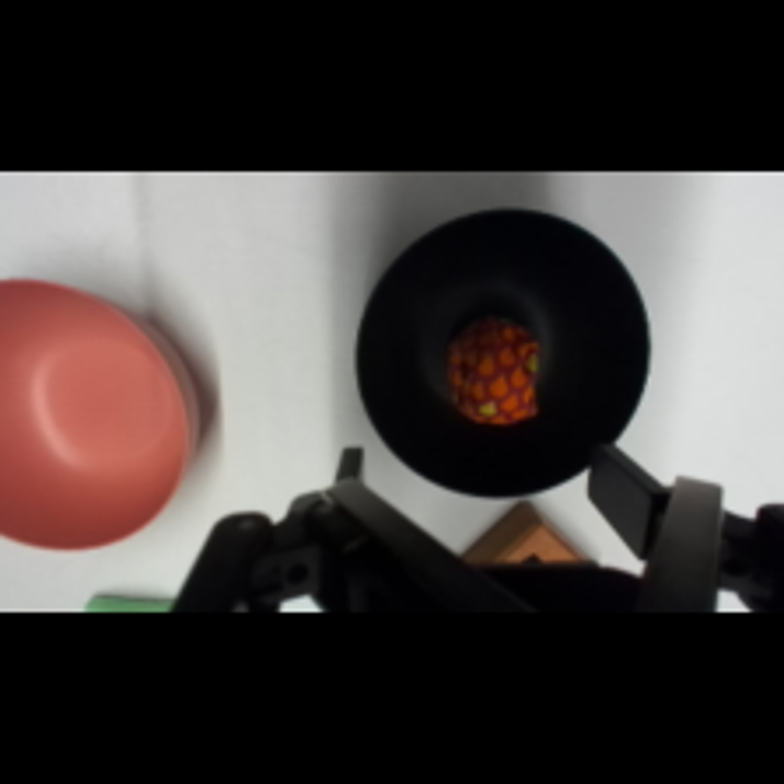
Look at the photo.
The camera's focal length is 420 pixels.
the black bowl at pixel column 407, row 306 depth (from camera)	29.6 cm.
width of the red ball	5.8 cm.
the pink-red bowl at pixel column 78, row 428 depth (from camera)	32.3 cm.
